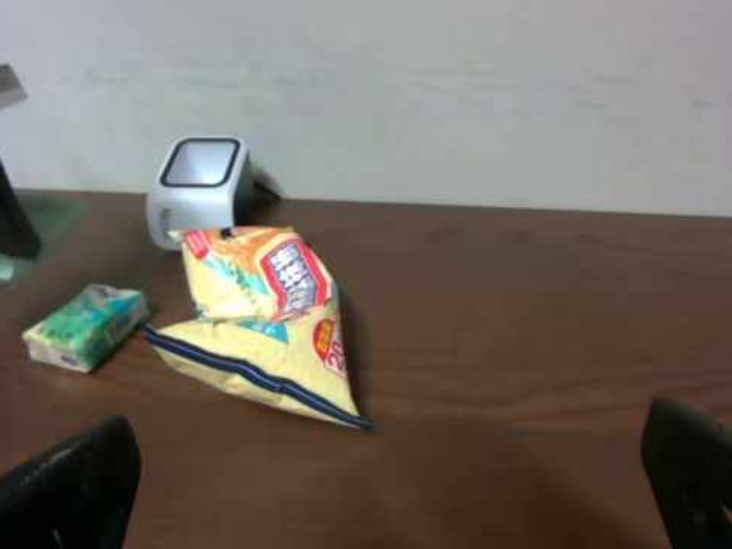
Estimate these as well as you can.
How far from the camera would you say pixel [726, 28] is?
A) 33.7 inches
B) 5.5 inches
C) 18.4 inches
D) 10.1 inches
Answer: C) 18.4 inches
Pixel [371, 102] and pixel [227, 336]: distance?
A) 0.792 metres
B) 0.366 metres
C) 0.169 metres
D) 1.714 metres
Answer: B) 0.366 metres
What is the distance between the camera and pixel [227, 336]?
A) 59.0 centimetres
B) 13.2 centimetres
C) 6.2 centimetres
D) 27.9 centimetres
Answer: D) 27.9 centimetres
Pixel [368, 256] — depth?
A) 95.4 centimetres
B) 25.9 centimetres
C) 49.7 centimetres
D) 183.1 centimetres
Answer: C) 49.7 centimetres
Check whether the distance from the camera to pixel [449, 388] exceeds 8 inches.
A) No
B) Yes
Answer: B) Yes
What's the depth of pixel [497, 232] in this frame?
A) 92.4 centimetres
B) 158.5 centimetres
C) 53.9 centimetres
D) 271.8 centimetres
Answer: C) 53.9 centimetres
